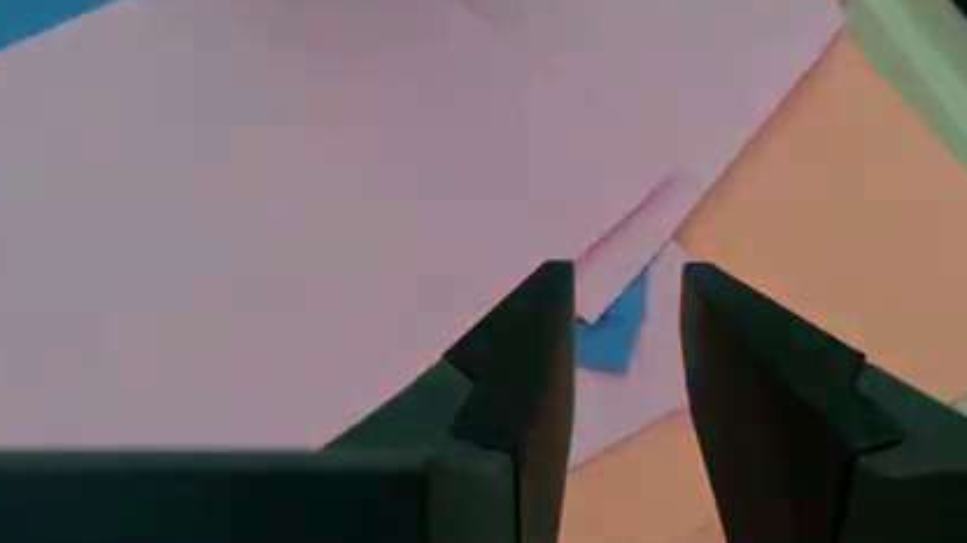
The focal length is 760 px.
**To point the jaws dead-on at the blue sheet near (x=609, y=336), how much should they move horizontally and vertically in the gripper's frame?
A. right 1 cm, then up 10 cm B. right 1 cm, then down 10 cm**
B

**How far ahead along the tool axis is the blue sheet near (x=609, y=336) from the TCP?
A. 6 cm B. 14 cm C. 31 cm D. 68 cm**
B

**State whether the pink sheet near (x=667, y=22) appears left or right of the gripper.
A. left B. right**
B

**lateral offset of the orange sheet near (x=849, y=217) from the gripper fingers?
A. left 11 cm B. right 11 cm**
B

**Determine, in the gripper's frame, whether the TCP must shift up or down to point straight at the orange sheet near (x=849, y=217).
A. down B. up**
A

